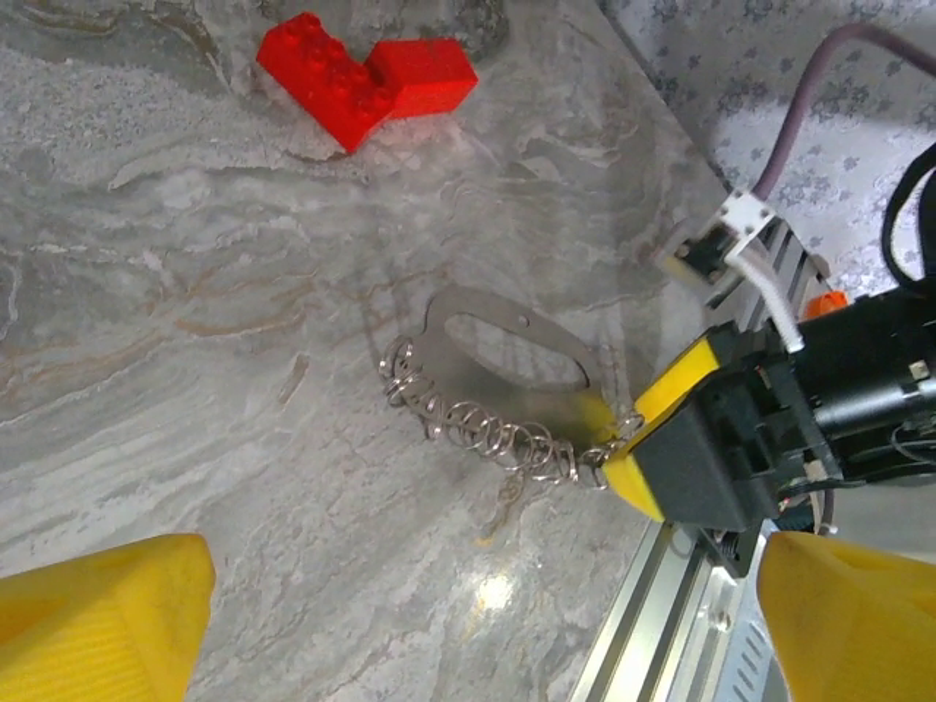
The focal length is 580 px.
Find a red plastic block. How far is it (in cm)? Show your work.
Pixel: (307, 62)
Opposite edges: (299, 103), (348, 54)
Size in the image = sqrt((348 - 299)^2 + (103 - 54)^2) = 69 px
Real size: about 3.5 cm
Depth = focal length * real size / size in the image = 580 * 3.5 / 69 = 29.4 cm
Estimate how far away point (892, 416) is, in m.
0.235
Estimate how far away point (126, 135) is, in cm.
23.3
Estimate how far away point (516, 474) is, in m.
0.294
